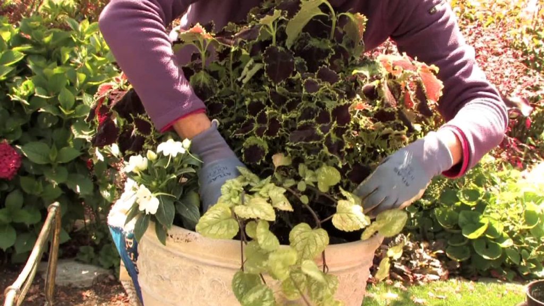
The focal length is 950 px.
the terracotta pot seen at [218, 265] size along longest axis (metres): 0.38
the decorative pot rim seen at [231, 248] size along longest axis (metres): 0.38
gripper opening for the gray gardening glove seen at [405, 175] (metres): 0.09
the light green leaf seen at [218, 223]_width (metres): 0.06
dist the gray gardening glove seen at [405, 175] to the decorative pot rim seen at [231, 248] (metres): 0.33
